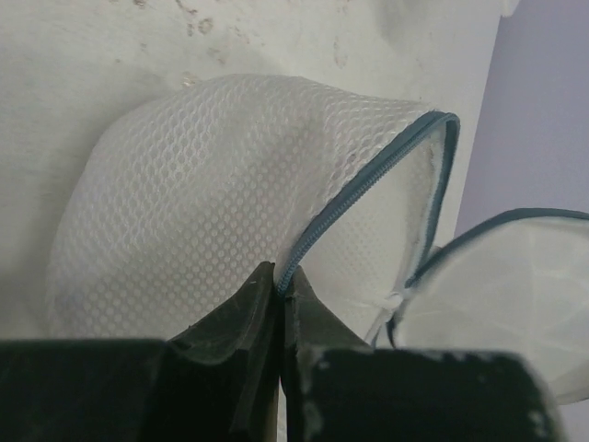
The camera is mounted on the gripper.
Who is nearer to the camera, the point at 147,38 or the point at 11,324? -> point at 11,324
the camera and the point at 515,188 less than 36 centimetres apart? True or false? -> false
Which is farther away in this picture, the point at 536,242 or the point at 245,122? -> point at 536,242
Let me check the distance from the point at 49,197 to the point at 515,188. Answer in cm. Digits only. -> 76.6
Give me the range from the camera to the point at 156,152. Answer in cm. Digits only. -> 16.1
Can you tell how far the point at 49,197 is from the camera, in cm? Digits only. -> 16.4
